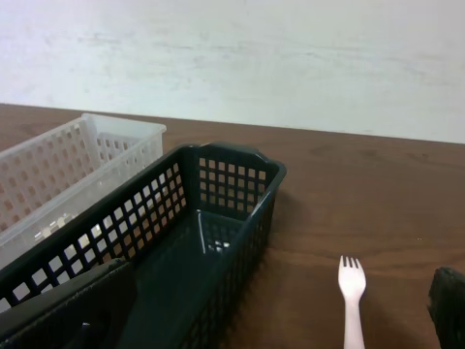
Operator: To drag the white handle toward the centre of the photo, which way should it be pulled, right or left?
Robot: left
Operator: To come at the white handle from its side facing the gripper, should you approach it from its left or right, in the camera's view?
Robot: left
